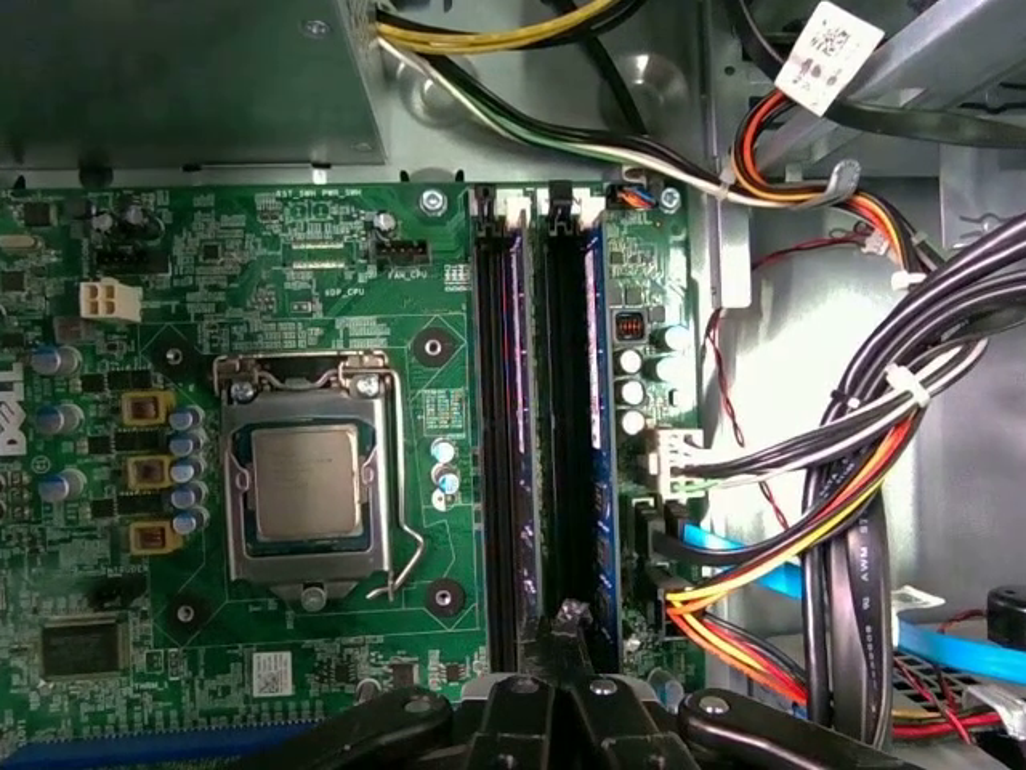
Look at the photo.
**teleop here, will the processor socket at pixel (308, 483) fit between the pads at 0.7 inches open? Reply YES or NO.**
NO

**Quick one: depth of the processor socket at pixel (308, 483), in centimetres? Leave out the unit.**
18.2

